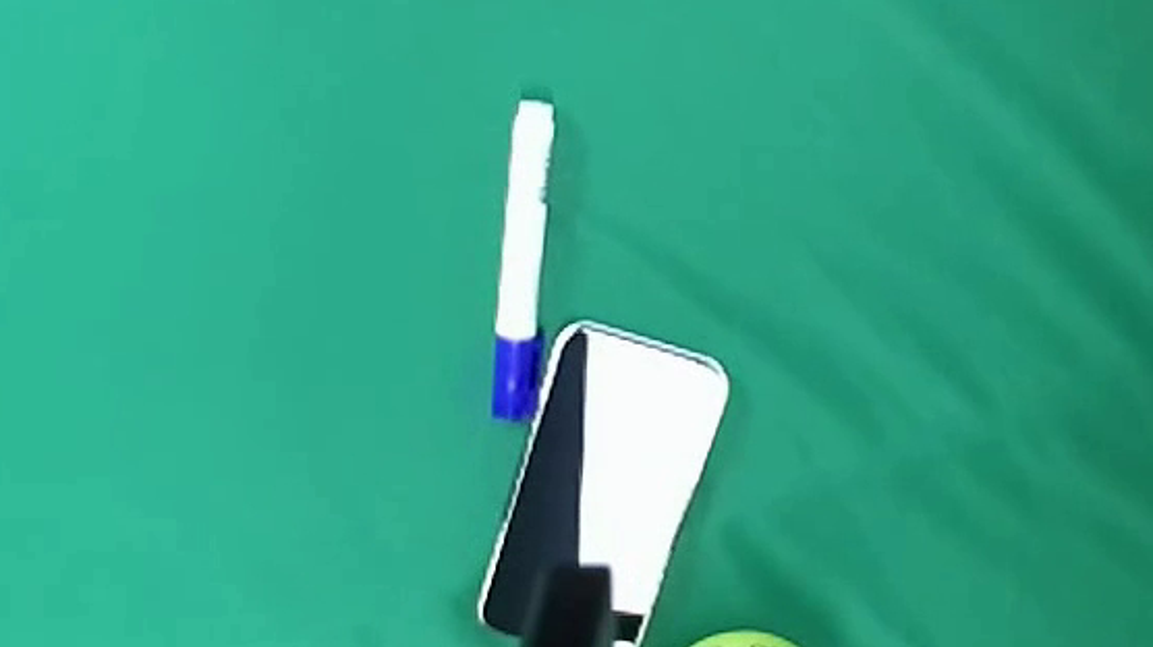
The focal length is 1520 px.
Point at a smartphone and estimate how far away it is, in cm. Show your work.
Location: (633, 397)
Edge pixels: (519, 468), (682, 516)
Span in pixels = √((682 - 519)² + (516 - 468)²) = 170 px
True span ≈ 7.3 cm
Depth = focal length · true span / span in pixels = 1520 · 7.3 / 170 = 65.3 cm
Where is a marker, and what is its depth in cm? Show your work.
Location: (533, 127)
Edge pixels: (513, 419), (530, 100)
Span in pixels = √((530 - 513)² + (419 - 100)²) = 319 px
True span ≈ 13.1 cm
Depth = focal length · true span / span in pixels = 1520 · 13.1 / 319 = 62.4 cm
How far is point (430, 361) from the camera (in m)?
0.634
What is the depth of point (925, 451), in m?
0.662
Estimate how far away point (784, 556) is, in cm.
67.8
